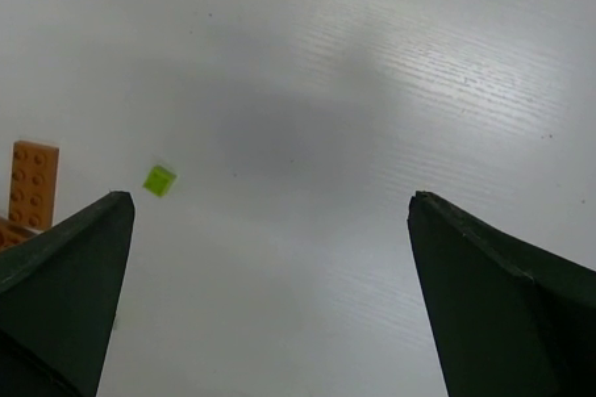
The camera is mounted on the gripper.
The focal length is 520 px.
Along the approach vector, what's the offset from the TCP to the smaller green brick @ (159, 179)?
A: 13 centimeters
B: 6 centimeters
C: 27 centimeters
A
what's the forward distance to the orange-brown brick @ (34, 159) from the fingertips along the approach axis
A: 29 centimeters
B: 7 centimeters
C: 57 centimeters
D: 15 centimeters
D
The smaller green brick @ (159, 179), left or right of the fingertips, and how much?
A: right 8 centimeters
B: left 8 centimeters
B
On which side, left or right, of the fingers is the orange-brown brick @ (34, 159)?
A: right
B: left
B
